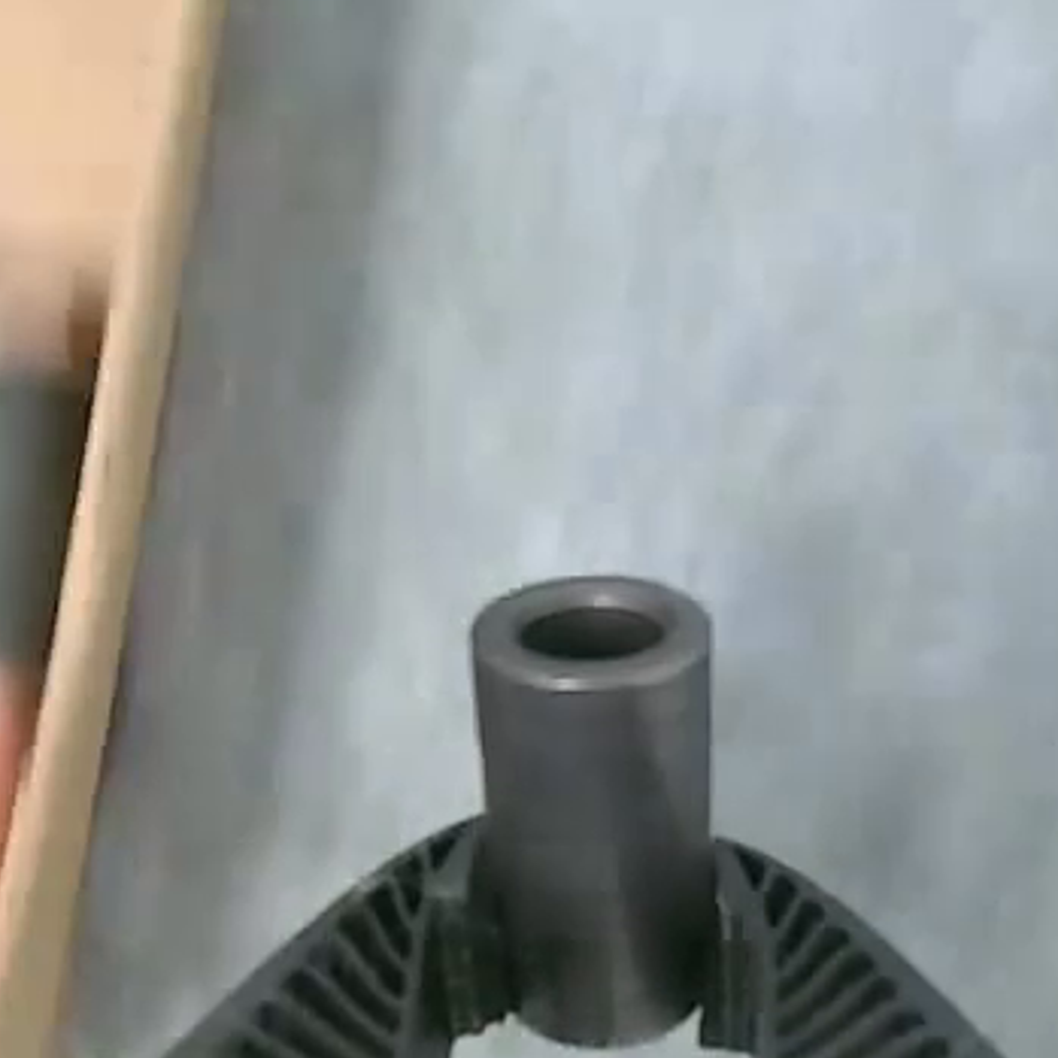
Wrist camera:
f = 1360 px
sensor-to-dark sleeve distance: 4 in
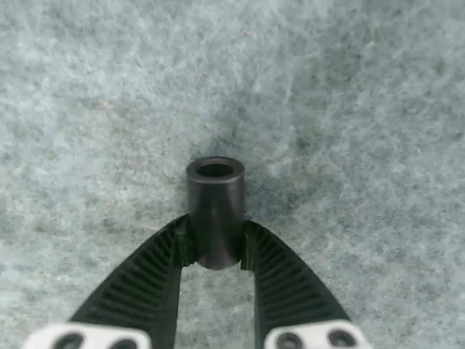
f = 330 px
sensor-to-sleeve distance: 4 in
